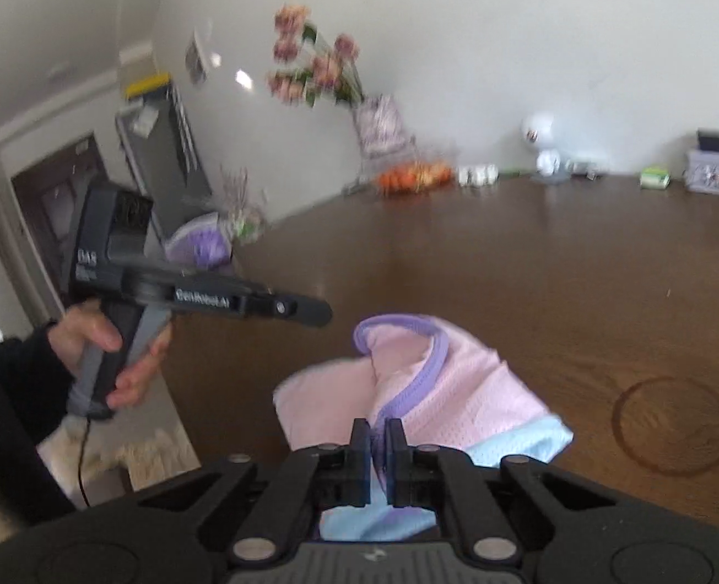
> Estimate the real-world distance between point column 118, row 231 and point column 326, row 160. Measure in meters.
1.421 meters
> Which has the larger distance to the camera, point column 326, row 160 or point column 426, row 119?
Point column 326, row 160
> Depth reading at point column 654, row 371, in meters?
0.206 meters
